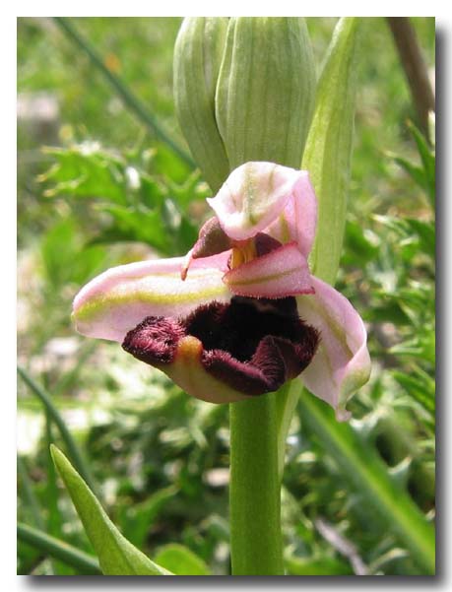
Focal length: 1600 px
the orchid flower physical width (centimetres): 3
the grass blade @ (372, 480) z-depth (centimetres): 22
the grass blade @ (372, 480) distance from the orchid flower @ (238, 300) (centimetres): 6
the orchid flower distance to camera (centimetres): 17
